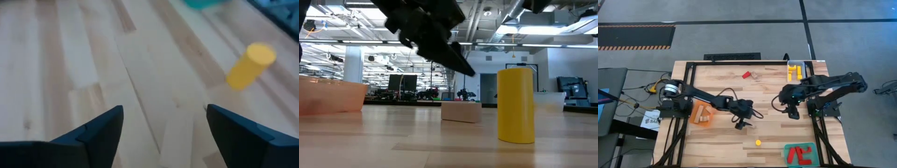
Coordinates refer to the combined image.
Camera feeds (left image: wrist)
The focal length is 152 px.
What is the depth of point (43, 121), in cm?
19.7
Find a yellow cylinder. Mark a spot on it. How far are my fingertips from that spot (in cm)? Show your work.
Where the fingertips would meet: pixel (165, 112), depth ≈ 11.0 cm
Yellow cylinder: pixel (250, 65), depth ≈ 16.7 cm
Forward = object depth - fingertip depth = 16.7 - 11.0 = 5.7 cm
Right of the fingertips ≈ 10.0 cm
Down from the fingertips ≈ -4.1 cm
Distance = sqrt(forward^2 + right^2 + down^2) = sqrt(5.7^2 + 10.0^2 + (-4.1)^2) = 12.2 cm
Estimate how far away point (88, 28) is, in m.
0.283
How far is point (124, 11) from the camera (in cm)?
30.3
